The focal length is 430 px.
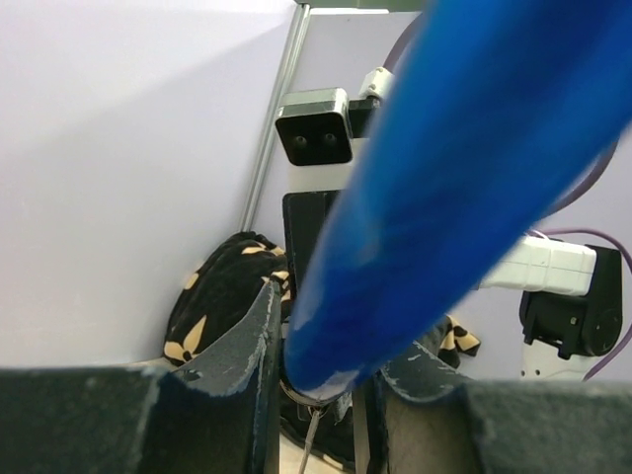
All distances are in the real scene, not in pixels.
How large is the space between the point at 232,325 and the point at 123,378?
871 millimetres

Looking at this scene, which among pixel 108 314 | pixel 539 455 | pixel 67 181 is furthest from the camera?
pixel 108 314

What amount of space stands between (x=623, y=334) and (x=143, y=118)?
968mm

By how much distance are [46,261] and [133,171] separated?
0.745 ft

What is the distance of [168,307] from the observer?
3.311ft

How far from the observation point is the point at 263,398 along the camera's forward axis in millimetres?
80

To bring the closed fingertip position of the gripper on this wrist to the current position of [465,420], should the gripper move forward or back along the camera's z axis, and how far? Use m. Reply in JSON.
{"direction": "back", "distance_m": 0.108}

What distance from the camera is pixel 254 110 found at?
1.085 metres

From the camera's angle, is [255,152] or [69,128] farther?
[255,152]

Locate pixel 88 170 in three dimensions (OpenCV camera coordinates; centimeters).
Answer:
(-40.8, -11.9, 76.4)

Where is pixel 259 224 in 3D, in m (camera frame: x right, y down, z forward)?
(-0.153, -0.033, 1.154)

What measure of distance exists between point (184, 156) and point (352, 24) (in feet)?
1.725

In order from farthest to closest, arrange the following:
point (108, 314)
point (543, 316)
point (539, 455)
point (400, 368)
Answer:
1. point (108, 314)
2. point (543, 316)
3. point (400, 368)
4. point (539, 455)

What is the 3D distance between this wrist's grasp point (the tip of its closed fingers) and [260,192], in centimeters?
102.2

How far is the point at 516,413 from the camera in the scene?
0.033 m

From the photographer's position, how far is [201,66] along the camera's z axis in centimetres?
91.5

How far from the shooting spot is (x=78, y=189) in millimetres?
758

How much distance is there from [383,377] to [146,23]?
0.883 metres

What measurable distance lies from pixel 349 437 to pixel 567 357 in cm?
40.8

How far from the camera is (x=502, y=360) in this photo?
33.01 inches

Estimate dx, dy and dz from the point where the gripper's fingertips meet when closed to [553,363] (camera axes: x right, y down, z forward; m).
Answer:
(0.277, 0.130, 0.345)

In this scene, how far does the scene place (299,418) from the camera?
78.9 centimetres

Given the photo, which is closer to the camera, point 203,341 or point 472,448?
point 472,448

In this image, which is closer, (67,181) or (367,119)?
(367,119)

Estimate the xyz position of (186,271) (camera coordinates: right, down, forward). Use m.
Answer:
(-0.313, 0.082, 1.030)

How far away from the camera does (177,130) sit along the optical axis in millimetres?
904

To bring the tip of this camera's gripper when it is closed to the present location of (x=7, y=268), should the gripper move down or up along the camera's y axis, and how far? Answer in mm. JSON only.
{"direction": "down", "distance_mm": 31}
